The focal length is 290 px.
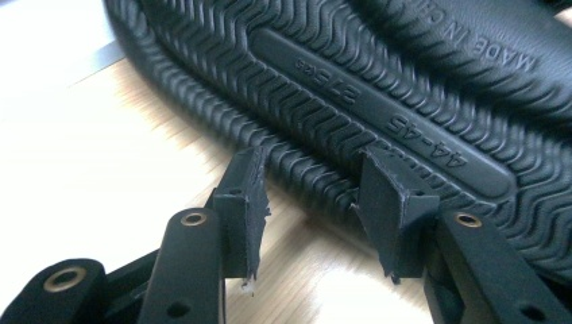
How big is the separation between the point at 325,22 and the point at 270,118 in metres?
0.05

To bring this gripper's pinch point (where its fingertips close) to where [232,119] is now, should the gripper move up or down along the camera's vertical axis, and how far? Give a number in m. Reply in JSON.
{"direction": "up", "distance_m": 0.027}

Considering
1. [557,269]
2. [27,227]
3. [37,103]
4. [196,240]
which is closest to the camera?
[196,240]

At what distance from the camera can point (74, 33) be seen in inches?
6.48

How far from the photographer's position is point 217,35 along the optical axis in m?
0.13

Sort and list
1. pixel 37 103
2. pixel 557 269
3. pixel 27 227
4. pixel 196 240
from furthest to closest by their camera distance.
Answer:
pixel 37 103 → pixel 27 227 → pixel 557 269 → pixel 196 240

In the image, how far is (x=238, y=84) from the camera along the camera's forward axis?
0.434 feet

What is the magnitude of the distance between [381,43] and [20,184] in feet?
0.56

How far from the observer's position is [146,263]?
0.07 metres

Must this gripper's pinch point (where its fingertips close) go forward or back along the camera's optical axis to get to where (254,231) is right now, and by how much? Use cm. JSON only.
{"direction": "back", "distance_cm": 3.3}

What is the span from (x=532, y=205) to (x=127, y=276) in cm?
13.2

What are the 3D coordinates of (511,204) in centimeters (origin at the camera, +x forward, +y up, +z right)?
(10.3, -1.5, 8.0)

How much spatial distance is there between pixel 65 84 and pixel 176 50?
6.8 centimetres

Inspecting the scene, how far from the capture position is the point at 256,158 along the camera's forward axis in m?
0.09

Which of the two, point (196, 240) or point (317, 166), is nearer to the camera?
point (196, 240)

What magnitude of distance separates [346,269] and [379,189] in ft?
0.20

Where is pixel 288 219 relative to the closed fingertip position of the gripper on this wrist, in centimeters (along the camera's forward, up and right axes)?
(2.7, -2.0, -0.9)

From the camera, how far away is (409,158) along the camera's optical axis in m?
0.10

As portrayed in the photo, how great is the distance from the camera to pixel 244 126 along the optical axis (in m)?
0.13

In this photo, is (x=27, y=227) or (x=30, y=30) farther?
(x=30, y=30)

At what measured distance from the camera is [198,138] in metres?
0.15

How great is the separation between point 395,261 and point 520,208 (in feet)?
0.20

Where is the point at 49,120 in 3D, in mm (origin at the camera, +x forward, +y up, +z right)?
(149, 21, -122)

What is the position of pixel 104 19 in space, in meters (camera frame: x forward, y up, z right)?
(0.172, 0.085, -0.108)

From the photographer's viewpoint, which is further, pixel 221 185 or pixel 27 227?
pixel 27 227

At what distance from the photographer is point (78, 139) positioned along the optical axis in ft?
0.48

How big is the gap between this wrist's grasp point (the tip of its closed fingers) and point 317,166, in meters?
0.01
